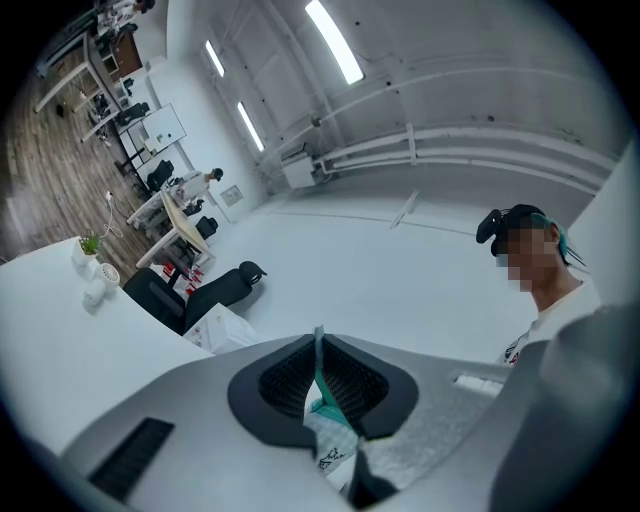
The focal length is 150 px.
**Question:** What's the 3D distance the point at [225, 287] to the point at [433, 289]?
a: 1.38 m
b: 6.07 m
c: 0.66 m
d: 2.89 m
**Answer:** a

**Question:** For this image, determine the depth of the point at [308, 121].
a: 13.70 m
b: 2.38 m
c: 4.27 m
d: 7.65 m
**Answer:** b

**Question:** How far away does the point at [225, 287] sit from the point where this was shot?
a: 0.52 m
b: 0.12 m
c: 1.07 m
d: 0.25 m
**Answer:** c

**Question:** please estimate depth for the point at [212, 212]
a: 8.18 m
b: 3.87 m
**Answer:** b

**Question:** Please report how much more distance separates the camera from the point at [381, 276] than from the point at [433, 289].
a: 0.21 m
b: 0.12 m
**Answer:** a

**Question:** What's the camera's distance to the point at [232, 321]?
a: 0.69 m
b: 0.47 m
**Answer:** a

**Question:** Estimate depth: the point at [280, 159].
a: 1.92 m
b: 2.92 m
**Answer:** b

